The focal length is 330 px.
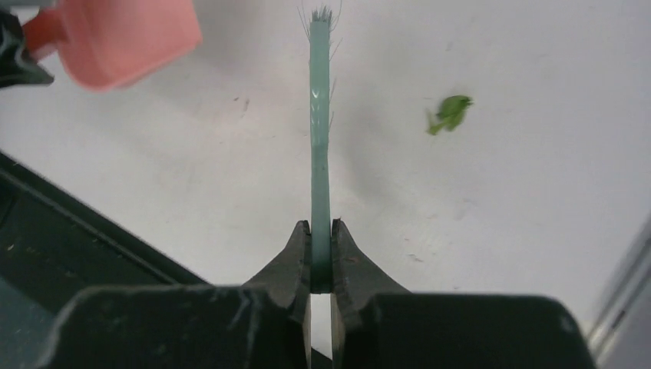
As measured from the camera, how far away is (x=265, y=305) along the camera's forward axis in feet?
0.118

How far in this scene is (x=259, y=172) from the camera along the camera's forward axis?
0.435 meters

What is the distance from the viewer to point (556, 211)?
1.268ft

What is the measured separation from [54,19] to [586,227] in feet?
1.916

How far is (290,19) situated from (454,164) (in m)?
0.279

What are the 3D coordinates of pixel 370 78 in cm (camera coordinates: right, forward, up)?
(5.5, 41.5, 13.6)

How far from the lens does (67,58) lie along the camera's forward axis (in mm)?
292

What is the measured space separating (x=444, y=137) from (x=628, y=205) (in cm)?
22.0

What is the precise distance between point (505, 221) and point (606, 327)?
167mm

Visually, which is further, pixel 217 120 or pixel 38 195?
pixel 38 195

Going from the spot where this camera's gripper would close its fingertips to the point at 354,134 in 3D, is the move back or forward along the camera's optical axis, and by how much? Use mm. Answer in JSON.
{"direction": "forward", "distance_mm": 269}

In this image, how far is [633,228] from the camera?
376 millimetres

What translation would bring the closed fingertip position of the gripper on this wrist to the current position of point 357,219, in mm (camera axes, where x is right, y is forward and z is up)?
(41, 269, -22)

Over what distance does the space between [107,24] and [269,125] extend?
0.194 meters

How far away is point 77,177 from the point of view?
47.2cm

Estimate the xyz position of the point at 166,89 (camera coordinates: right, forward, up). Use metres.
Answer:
(-0.219, 0.453, 0.134)

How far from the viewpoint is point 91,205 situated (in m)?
0.468

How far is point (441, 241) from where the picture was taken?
405 millimetres

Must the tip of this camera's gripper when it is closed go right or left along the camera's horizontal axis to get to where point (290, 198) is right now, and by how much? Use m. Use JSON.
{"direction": "left", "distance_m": 0.045}

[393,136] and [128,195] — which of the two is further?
[128,195]

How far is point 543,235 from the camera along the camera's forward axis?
0.389 meters

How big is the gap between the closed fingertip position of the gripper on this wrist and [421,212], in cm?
28.5

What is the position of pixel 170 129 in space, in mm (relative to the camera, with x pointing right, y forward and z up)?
(-214, 452, 79)

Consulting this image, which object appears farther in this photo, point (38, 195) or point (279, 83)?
point (38, 195)

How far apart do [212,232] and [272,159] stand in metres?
0.128
